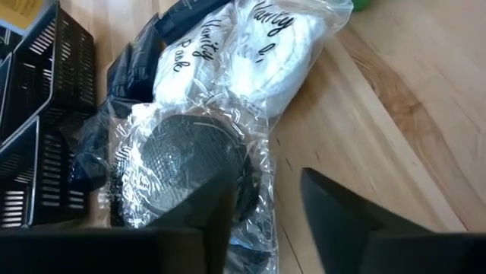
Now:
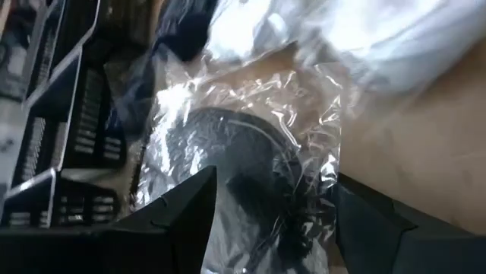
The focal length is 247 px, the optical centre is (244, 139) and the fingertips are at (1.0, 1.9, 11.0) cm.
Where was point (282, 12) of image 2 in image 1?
[201, 79]
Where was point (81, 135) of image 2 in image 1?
[47, 192]
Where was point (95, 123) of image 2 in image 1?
[58, 180]
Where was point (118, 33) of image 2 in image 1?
[69, 100]
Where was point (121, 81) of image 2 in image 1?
[77, 139]
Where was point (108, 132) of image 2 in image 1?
[72, 185]
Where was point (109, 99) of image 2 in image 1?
[68, 157]
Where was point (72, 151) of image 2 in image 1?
[40, 206]
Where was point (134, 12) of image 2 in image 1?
[83, 79]
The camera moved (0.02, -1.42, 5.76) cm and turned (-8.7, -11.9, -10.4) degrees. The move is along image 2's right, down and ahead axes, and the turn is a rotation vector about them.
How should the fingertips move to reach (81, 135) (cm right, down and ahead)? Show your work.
Same point in image 1: (47, 192)
Lens distortion: small
Corrected for the turn = (47, 192) rotated by (8.7, 11.9, 10.4) degrees = (119, 123)
Parallax in x = 119 - 81 = 38 px
Pixels from centre = 119 - 244 = -125 px
Depth = (focal length · move right - pixels from centre · move ahead) / parallax = (247 · 0.02 - (-125) · 5.76) / 38 = (4.94 - (-720)) / 38 = 724.94 / 38 = 19.1 cm
Right of the camera ≈ -12.8 cm
Down from the camera ≈ -0.3 cm
Offset = (right, down, depth) - fingertips = (-12.8, -0.3, 19.1) - (1.0, 1.9, 11.0) = (-13.8, -2.2, 8.1) cm
Between the fingers? no
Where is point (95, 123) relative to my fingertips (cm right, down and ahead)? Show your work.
Same point in image 1: (58, 180)
Lens distortion: small
Corrected for the turn = (58, 180) rotated by (8.7, 11.9, 10.4) degrees = (128, 114)
Parallax in x = 128 - 95 = 33 px
Pixels from centre = 128 - 244 = -116 px
Depth = (focal length · move right - pixels from centre · move ahead) / parallax = (247 · 0.02 - (-116) · 5.76) / 33 = (4.94 - (-668.16)) / 33 = 673.1 / 33 = 20.4 cm
Right of the camera ≈ -12.5 cm
Down from the camera ≈ -1.3 cm
Offset = (right, down, depth) - fingertips = (-12.5, -1.3, 20.4) - (1.0, 1.9, 11.0) = (-13.5, -3.2, 9.4) cm
Between the fingers? no
